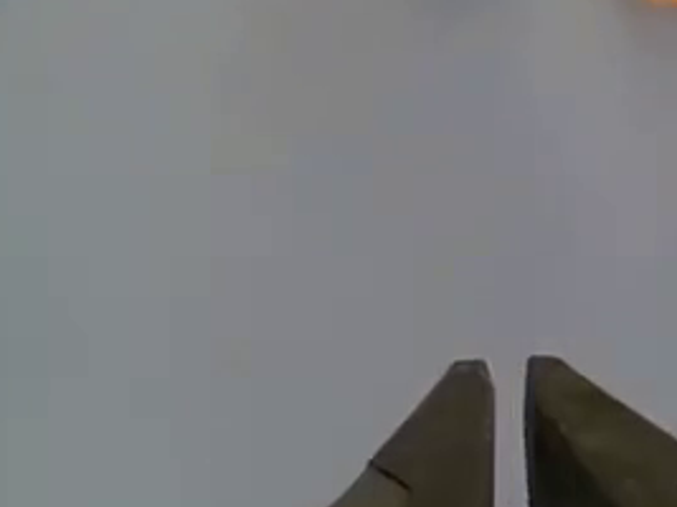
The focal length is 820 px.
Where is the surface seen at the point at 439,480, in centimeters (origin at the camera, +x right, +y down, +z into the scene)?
(0.9, 2.0, 7.0)

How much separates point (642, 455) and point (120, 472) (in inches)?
10.89

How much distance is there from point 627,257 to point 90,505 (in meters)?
0.240

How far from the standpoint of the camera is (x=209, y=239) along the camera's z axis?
382 millimetres

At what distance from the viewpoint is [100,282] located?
37.5 cm

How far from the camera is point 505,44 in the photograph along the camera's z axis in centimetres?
43.9

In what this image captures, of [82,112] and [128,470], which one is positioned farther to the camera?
[82,112]

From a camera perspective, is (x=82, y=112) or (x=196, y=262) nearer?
(x=196, y=262)

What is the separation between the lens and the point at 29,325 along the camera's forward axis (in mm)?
365

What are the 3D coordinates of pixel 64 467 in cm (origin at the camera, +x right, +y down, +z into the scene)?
(-10.4, 8.2, 32.3)

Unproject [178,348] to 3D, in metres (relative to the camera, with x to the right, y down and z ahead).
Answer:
(-0.065, 0.040, 0.349)

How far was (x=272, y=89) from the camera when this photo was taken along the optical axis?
1.437 ft

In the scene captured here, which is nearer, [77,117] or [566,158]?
[566,158]

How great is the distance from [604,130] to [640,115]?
21mm

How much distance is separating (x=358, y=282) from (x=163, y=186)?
11.3cm

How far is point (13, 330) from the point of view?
364 millimetres

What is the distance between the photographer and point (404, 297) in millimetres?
351

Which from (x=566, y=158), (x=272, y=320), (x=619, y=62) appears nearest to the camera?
(x=272, y=320)

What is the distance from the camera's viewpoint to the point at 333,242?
373 mm

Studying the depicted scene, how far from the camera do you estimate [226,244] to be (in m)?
0.379

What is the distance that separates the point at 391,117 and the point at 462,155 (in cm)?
4.4

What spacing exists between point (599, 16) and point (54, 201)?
0.302 metres

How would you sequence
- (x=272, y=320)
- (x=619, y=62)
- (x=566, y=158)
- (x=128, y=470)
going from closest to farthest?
1. (x=128, y=470)
2. (x=272, y=320)
3. (x=566, y=158)
4. (x=619, y=62)
